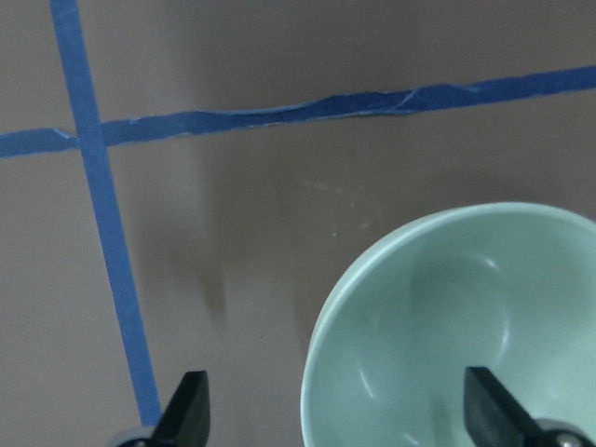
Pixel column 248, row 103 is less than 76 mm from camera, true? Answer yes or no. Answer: No.
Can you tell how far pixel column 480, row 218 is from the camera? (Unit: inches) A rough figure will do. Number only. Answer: 6
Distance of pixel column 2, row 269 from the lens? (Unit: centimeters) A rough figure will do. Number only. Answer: 18
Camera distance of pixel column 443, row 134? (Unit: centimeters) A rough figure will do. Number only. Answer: 19
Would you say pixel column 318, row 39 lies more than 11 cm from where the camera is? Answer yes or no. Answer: Yes.
